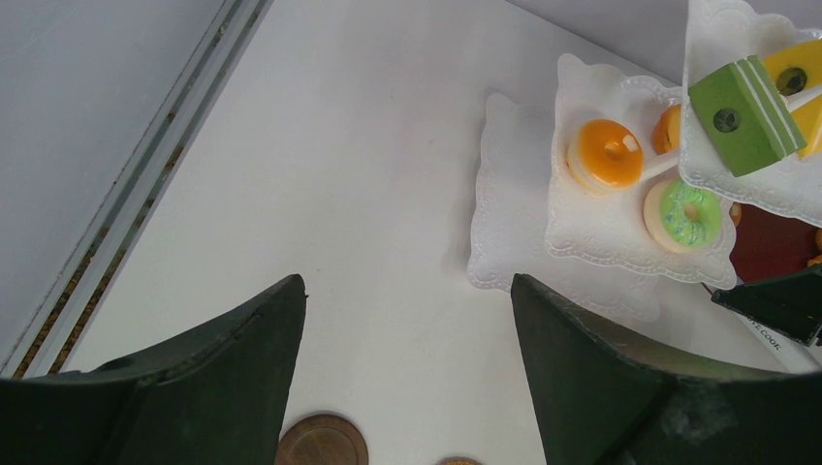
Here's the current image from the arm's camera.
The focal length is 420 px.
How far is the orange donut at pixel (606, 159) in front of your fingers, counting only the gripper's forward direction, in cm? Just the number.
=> 19.4
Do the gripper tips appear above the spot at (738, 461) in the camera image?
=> yes
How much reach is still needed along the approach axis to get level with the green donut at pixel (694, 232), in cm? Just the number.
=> 15.2
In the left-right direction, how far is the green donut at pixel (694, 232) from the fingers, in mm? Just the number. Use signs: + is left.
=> -251
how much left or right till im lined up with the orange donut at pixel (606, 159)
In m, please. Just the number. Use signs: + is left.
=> -0.168
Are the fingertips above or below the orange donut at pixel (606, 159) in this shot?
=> below
